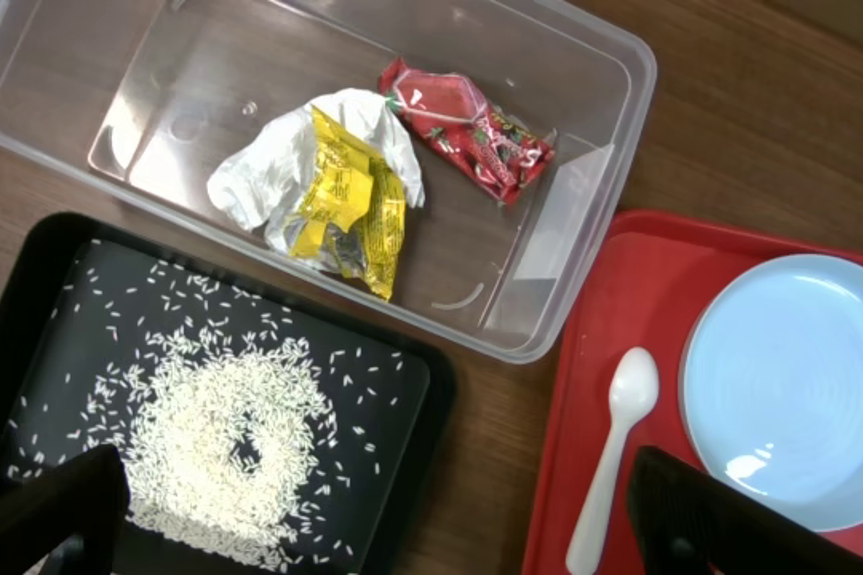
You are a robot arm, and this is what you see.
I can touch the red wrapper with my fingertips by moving 3.6 cm to the right, 3.3 cm up and 27.8 cm forward.
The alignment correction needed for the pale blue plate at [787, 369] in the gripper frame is 28.8 cm to the right and 14.0 cm down.
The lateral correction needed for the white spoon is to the right.
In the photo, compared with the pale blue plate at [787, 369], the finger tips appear lower.
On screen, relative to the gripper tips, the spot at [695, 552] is lower.
